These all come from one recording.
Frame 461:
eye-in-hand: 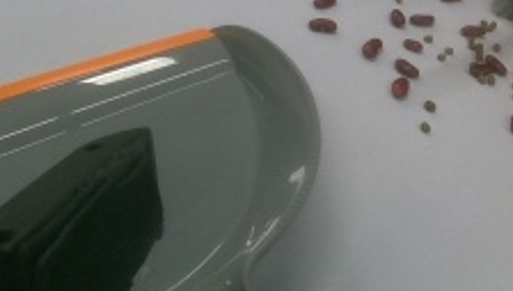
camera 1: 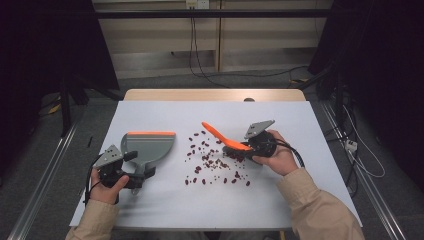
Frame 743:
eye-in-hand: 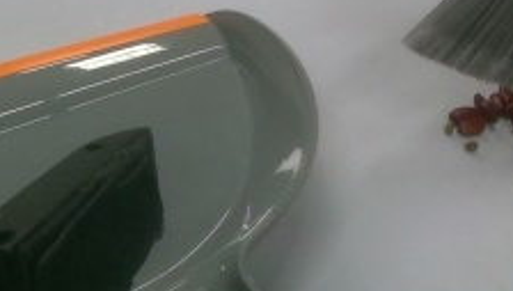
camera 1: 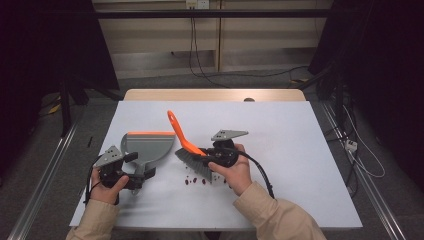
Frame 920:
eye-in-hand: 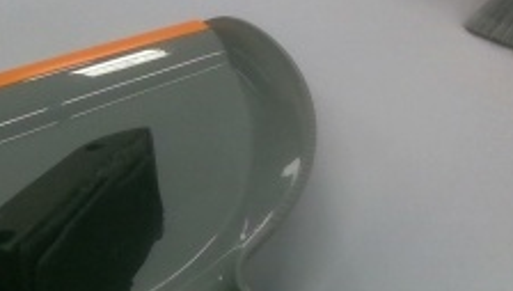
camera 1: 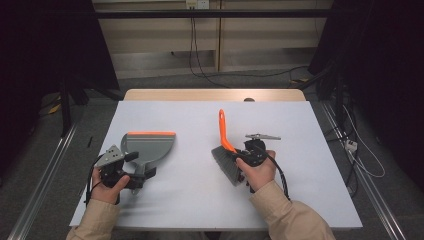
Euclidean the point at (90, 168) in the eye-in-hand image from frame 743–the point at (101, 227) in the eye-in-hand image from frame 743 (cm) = 0.9
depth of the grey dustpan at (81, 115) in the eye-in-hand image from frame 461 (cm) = 22.1
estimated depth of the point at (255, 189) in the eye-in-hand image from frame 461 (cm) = 19.9
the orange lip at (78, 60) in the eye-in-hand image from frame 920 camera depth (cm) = 23.5
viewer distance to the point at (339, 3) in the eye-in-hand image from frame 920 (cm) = 29.1
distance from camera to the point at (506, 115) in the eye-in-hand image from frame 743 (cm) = 22.5
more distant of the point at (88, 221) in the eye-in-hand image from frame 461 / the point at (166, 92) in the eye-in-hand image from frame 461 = point at (166, 92) in the eye-in-hand image from frame 461
